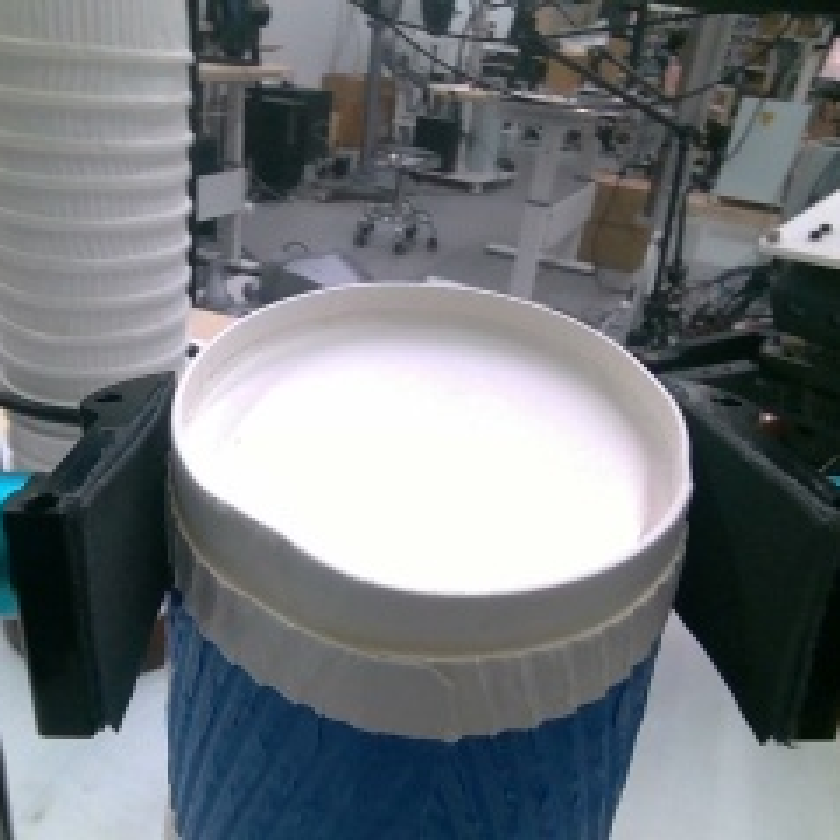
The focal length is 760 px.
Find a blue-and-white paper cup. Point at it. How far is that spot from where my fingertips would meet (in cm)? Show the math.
Where the fingertips would meet: pixel (404, 469), depth ≈ 11.4 cm
Blue-and-white paper cup: pixel (428, 484), depth ≈ 8.8 cm
Forward = object depth - fingertip depth = 8.8 - 11.4 = -2.6 cm
Right of the fingertips ≈ 0.1 cm
Down from the fingertips ≈ 0.0 cm
Distance = √(forward² + right² + down²) = √((-2.6)² + 0.1² + 0.0²) = 2.6 cm
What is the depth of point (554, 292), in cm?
307.7
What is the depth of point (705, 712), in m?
0.353
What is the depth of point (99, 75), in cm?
24.4
